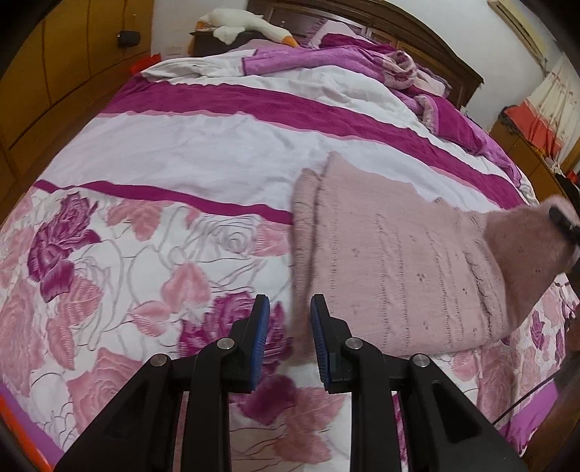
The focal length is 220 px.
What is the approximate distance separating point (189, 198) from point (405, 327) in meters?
0.22

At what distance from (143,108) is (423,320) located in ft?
1.71

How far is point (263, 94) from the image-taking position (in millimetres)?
380

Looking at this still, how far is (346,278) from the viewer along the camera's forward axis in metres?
0.17

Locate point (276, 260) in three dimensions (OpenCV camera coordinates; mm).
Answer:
(-11, 14, 185)

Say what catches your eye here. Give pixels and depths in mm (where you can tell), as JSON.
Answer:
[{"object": "flowered bed cover", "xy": [181, 153], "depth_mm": 231}, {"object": "pale pink knit sweater", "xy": [398, 261], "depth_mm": 187}, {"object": "crumpled purple blanket", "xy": [362, 61], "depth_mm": 462}, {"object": "white plush goose", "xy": [246, 21]}]

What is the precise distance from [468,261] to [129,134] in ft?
1.64

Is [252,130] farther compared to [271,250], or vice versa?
[252,130]

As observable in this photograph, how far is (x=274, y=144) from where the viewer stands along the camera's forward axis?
276mm

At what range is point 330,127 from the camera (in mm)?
352

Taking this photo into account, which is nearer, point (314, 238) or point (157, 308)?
point (157, 308)

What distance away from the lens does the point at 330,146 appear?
11.91 inches

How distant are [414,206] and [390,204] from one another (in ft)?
0.15

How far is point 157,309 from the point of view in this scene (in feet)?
0.46

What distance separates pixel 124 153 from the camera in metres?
0.21

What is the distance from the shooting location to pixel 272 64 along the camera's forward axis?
1.456 feet

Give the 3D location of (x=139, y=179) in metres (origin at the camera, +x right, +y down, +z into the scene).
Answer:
(-0.161, -0.069, 0.193)
